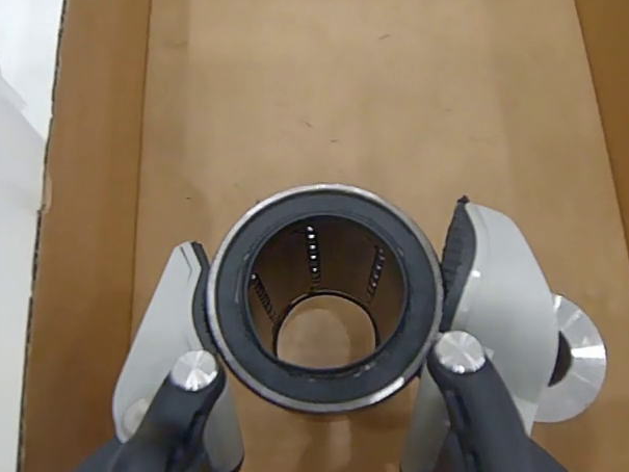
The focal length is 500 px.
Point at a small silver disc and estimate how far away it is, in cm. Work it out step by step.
Pixel: (574, 361)
Opposite edges: (566, 420), (583, 311)
Apparent size = sqrt((583 - 566)^2 + (420 - 311)^2) = 110 px
Actual size ≈ 3.2 cm
Distance from the camera = focal length * actual size / apparent size = 500 * 3.2 / 110 = 14.5 cm
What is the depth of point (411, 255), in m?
0.11
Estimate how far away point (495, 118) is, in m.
0.22
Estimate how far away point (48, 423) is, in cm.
13.4
